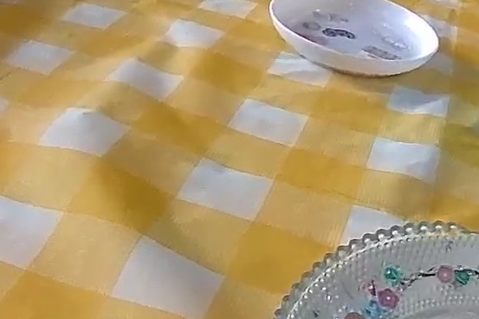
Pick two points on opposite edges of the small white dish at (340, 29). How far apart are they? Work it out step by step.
True span: about 9.6 cm
Opposite edges: (269, 11), (435, 52)
Apparent span = sqrt((435 - 269)^2 + (52 - 11)^2) = 171 px
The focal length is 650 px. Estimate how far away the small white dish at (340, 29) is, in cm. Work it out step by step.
Depth = focal length * true span / apparent span = 650 * 9.6 / 171 = 36.5 cm
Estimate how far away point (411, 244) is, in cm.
21.4
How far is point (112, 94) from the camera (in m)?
0.28
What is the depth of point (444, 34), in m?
0.40
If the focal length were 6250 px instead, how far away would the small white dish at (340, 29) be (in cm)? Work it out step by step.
Depth = focal length * true span / apparent span = 6250 * 9.6 / 171 = 350.9 cm
